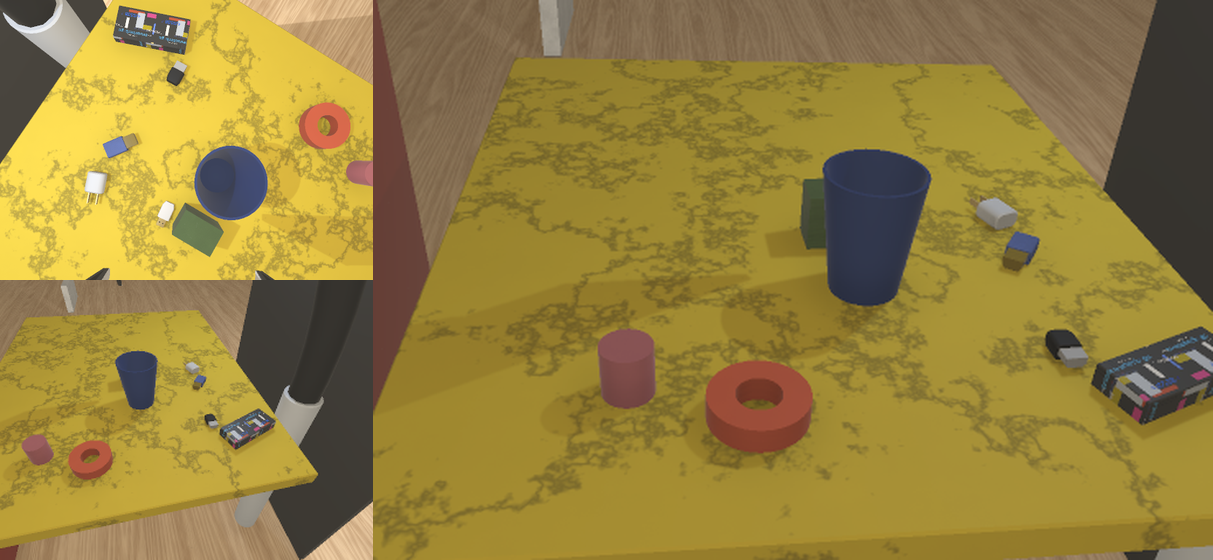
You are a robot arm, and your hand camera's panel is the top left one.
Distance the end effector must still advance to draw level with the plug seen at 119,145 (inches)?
Moving straight along its axis, the tool tip reaches the level of the plug seen at 119,145 after 8.5 in.
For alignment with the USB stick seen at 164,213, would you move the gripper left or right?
With respect to the fingers, the USB stick seen at 164,213 is located on the left.
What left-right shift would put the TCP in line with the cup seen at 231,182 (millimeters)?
The off-center distance of the cup seen at 231,182 from the gripper centerline is 72 mm right.
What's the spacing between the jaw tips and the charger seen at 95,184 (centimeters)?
Straight-line range from the fingertips to the charger seen at 95,184: 24.6 cm.
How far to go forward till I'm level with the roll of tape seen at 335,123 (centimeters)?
The axial distance from the jaws to the roll of tape seen at 335,123 is 22.6 cm.
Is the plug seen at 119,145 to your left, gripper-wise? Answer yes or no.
yes
